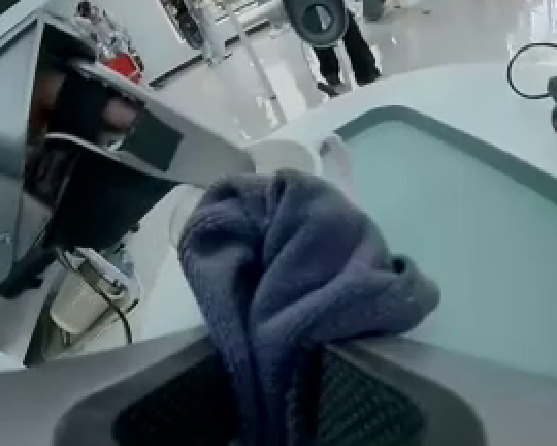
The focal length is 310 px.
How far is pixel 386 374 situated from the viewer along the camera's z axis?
2.96 inches

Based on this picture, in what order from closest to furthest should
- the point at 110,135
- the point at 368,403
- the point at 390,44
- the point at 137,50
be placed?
the point at 368,403
the point at 110,135
the point at 390,44
the point at 137,50

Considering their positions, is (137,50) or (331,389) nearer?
(331,389)

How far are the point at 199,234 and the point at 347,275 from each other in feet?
0.160

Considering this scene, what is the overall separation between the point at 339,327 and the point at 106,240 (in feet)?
0.427

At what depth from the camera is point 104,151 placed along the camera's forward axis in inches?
4.42

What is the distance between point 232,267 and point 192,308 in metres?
0.161

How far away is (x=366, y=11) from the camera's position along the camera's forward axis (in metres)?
2.332

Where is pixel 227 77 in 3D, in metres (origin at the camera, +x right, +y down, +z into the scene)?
(-0.519, -1.482, 2.934)

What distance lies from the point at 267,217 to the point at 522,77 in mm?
330

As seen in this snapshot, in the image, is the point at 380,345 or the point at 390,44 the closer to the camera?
the point at 380,345

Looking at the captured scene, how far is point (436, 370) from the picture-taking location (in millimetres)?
72

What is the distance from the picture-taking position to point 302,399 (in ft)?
0.318

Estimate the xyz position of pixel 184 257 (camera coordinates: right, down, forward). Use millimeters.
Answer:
(-30, 12, 100)

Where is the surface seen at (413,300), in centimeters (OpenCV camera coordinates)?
(4.5, 2.7, 10.1)

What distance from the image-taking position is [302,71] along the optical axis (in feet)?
7.560

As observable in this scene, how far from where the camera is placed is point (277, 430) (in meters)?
0.099

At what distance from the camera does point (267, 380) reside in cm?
9.4

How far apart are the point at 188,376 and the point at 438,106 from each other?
1.012 feet

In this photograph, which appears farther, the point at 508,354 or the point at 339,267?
the point at 508,354

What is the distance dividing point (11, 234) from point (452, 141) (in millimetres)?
301

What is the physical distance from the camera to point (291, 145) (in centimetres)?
15.5

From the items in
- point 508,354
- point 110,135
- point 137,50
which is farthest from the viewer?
point 137,50
